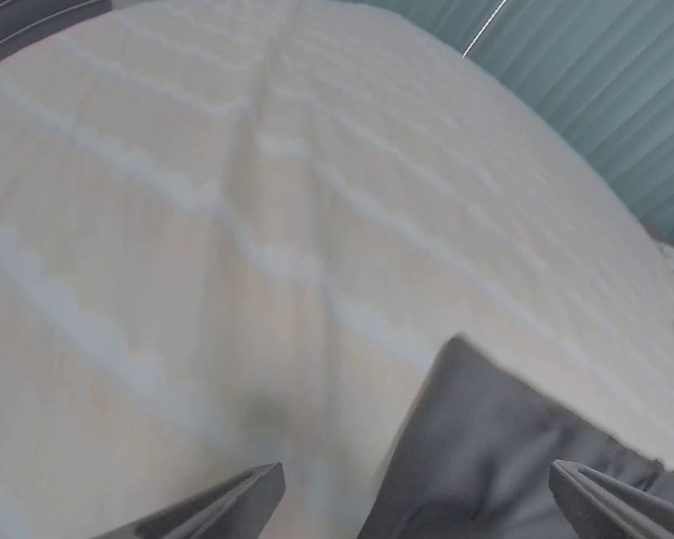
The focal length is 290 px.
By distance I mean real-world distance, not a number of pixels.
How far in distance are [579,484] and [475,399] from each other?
87mm

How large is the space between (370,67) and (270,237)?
1.174ft

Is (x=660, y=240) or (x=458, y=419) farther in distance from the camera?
(x=660, y=240)

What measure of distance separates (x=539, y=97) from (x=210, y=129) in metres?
1.490

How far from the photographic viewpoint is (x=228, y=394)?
108 millimetres

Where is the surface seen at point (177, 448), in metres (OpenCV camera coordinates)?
(-0.063, 0.061, 0.090)

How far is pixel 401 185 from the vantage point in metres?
0.225

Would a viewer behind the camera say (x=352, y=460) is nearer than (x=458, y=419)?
Yes

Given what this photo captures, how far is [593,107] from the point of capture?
3.072 ft

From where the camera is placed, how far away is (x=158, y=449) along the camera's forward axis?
8.8 centimetres

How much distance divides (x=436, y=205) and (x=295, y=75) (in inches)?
7.90

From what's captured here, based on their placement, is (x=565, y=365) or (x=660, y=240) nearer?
(x=565, y=365)

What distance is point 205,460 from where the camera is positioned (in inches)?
3.57

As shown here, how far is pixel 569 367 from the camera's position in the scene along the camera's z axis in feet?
0.583

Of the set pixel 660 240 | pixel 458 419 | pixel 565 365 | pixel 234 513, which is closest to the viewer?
pixel 234 513

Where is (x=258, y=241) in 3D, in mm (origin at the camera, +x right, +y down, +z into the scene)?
(-41, -15, 154)

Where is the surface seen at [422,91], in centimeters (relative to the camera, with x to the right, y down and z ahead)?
(11.1, -27.2, 39.6)

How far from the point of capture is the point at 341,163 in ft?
0.705

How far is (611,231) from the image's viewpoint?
1.539 feet

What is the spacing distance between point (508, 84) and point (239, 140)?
4.736 ft

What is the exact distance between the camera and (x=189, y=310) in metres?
0.123

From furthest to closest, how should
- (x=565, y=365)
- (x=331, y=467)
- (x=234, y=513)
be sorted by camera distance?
(x=565, y=365)
(x=331, y=467)
(x=234, y=513)

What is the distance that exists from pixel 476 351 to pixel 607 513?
0.407ft
